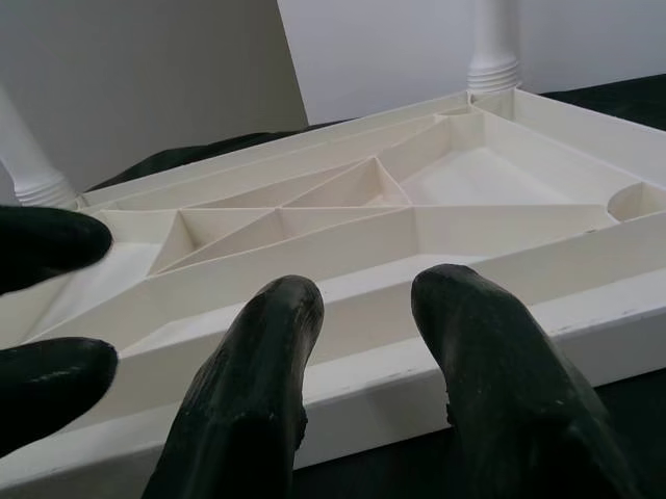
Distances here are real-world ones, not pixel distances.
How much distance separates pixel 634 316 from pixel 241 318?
0.11m

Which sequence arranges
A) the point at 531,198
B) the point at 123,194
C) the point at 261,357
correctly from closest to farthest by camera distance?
the point at 261,357 → the point at 531,198 → the point at 123,194

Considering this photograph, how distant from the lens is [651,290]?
4.98 inches

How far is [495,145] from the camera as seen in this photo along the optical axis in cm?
29.7

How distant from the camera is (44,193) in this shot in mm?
367

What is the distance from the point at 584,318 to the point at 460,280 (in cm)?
6.5

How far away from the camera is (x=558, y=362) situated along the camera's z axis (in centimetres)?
6.1

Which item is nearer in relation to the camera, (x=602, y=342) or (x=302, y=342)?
(x=302, y=342)

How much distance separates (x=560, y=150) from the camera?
21.3cm

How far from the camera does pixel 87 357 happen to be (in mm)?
100

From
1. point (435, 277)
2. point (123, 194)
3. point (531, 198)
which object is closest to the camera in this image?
point (435, 277)

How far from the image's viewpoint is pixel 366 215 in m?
0.21

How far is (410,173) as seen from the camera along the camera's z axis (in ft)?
0.99

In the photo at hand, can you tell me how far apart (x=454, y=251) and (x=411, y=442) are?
0.10 m

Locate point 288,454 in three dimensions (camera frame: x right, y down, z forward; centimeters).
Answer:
(-0.6, 3.1, 6.1)

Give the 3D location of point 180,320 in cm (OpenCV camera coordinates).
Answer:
(-7.3, 3.7, 20.3)

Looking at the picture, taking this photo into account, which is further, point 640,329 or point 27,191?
point 27,191

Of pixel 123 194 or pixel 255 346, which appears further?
pixel 123 194

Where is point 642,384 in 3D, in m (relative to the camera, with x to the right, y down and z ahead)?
(0.091, 0.041, 0.122)

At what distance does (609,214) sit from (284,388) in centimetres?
15.9

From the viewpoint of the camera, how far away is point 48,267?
123 millimetres

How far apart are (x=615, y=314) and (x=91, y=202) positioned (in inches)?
15.60

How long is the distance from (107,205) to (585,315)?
1.196ft
